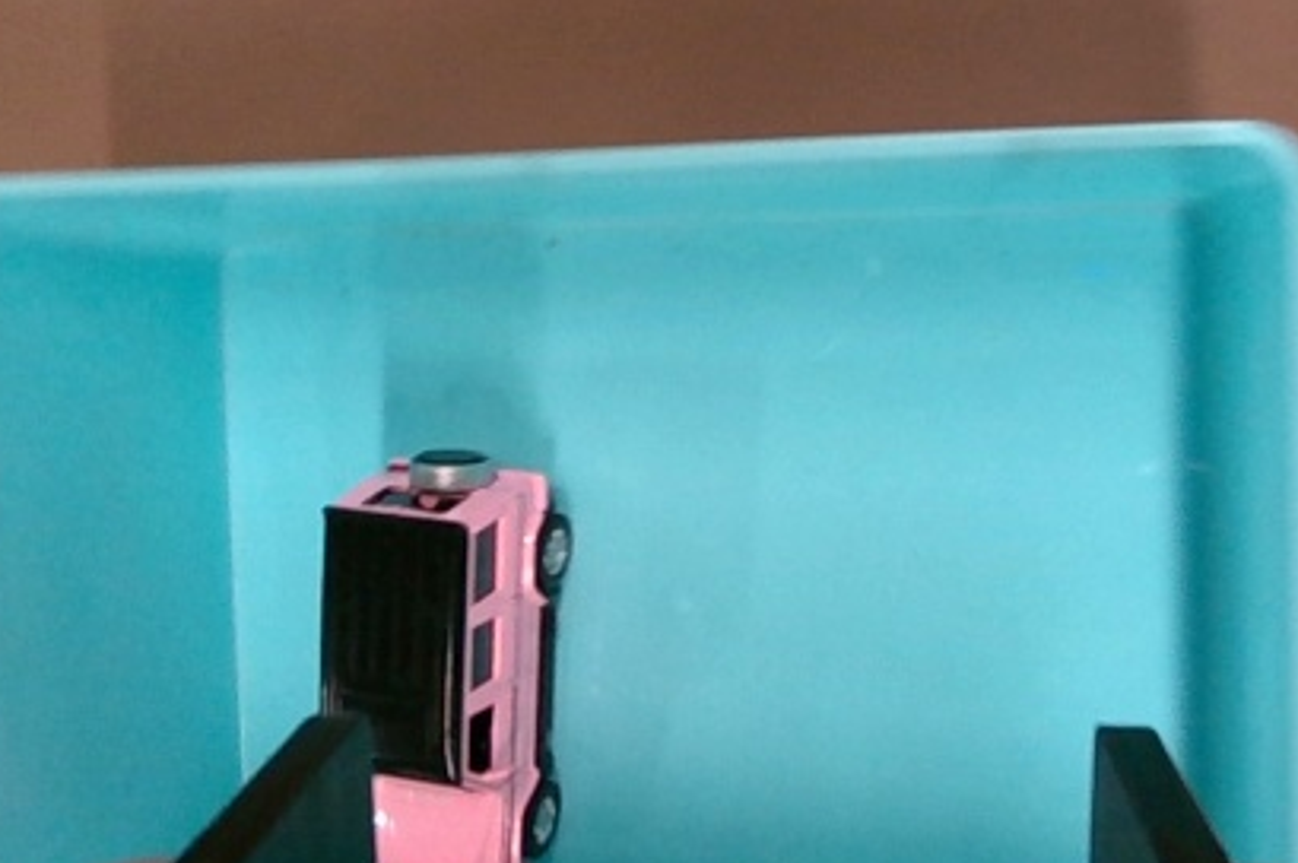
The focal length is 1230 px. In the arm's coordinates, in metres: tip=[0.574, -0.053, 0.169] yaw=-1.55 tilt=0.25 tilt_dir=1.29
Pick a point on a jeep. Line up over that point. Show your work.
Jeep: at (449, 674)
Spot straight below the gripper: (933, 493)
Gap right in the picture ≈ -0.110 m
Gap up in the picture ≈ -0.036 m
Picture right, in the arm's axes = (cos(yaw), sin(yaw)) = (cos(-1.55), sin(-1.55)) = (0.021, -1.000)
Picture up, in the arm's axes = (-sin(yaw), cos(yaw)) = (1.000, 0.021)
Move = gap right * picture right + gap up * picture up = -0.110 * (0.021, -1.000) + (-0.036) * (1.000, 0.021) = (-0.038, 0.109) m
New position = tip + move = (0.574, -0.053) + (-0.038, 0.109) = (0.536, 0.056) m
Distance to move = sqrt((-0.038)^2 + 0.109^2) = 0.115 m
Lined up before moving (within 0.02 m)? 0.115 >= 0.02, so no
